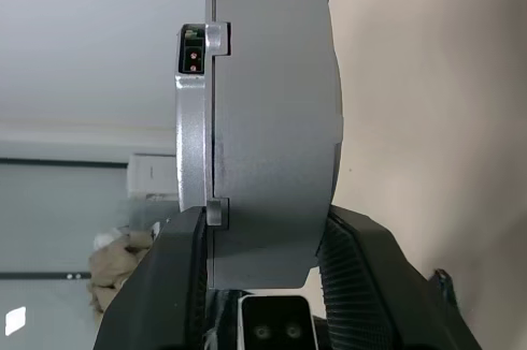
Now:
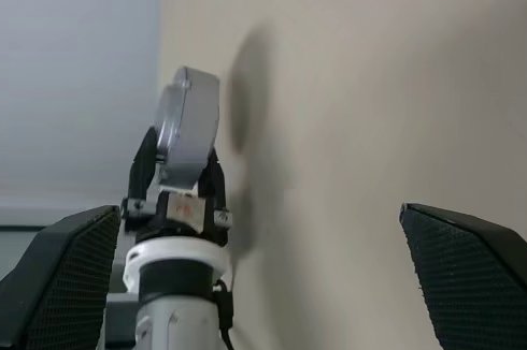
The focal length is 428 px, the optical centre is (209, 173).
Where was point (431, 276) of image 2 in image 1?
on the gripper
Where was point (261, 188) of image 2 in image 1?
hidden
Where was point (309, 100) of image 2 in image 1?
[409, 21]
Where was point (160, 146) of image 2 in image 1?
moved
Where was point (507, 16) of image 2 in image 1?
out of view
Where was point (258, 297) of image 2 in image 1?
hidden
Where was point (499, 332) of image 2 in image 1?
on the gripper
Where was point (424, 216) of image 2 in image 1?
on the gripper
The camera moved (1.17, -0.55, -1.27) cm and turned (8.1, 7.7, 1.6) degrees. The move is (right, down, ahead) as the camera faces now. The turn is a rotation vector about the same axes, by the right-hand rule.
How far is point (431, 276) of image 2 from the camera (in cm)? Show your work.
In image 1: it moves with the camera, so can't triangulate
Estimated depth ≈ 8.9 cm
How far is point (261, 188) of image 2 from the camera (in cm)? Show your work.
In image 1: hidden, so can't triangulate
Estimated depth ≈ 30.5 cm
